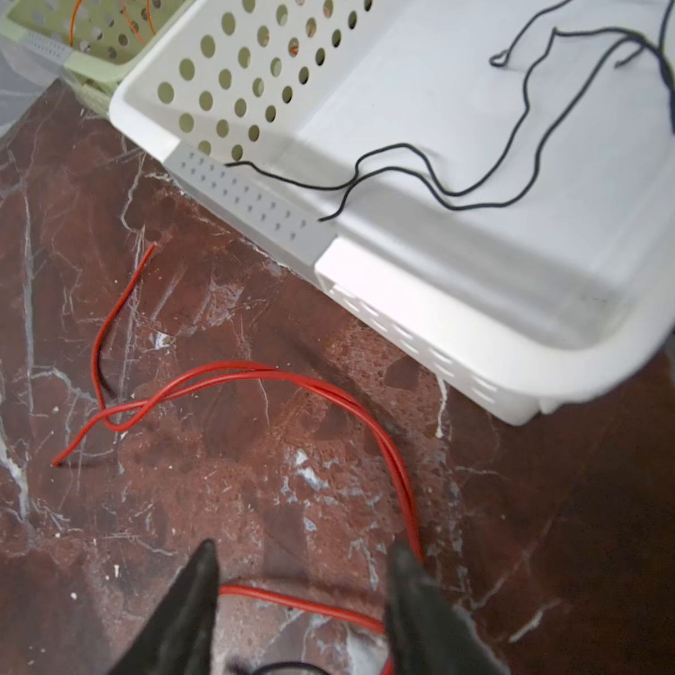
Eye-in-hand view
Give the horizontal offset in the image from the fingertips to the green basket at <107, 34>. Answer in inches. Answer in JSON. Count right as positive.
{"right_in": -6.3}
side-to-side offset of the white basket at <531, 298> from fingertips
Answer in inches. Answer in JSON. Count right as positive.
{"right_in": 3.7}
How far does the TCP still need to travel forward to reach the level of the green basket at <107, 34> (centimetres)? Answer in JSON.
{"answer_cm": 34.7}
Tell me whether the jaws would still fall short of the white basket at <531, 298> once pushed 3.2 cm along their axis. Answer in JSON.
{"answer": true}
